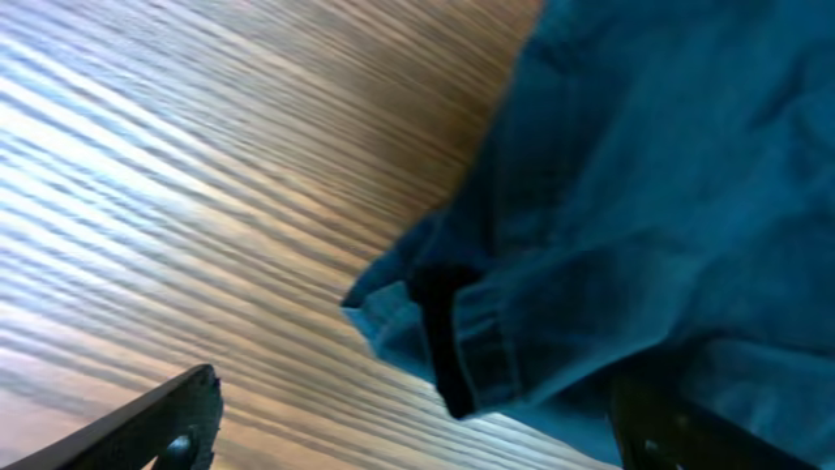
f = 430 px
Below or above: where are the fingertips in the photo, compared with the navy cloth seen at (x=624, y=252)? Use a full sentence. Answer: The fingertips appear below the navy cloth seen at (x=624, y=252) in the photo.
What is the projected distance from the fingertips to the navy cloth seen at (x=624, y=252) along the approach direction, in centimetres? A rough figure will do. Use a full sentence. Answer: The approach depth from the fingertips to the navy cloth seen at (x=624, y=252) is about 7 centimetres.
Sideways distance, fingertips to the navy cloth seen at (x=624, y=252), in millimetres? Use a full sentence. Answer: The lateral shift required before the jaws line up with the navy cloth seen at (x=624, y=252) is 76 millimetres right.
